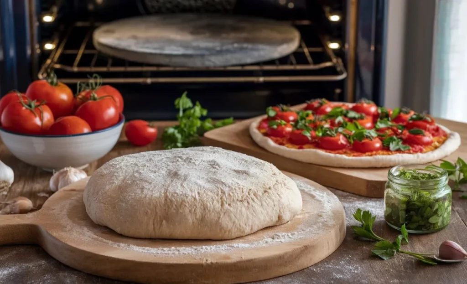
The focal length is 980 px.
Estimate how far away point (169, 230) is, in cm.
100.7
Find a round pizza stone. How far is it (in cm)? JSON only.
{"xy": [196, 40], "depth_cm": 166.2}
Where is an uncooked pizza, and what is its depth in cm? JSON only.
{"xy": [352, 134], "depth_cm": 129.2}
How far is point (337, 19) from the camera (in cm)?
170.2
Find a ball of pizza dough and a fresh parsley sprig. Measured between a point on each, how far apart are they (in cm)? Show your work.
Ball of pizza dough: pixel (189, 195), depth ≈ 101.8 cm
Fresh parsley sprig: pixel (383, 244), depth ≈ 101.8 cm
Gap across the image ≈ 20.7 cm
Depth gap = 101.8 - 101.8 = 0.0 cm
Total distance = √(gap across the image² + depth gap²) = √(20.7² + 0.0²) = 20.7 cm
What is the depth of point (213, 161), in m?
1.098
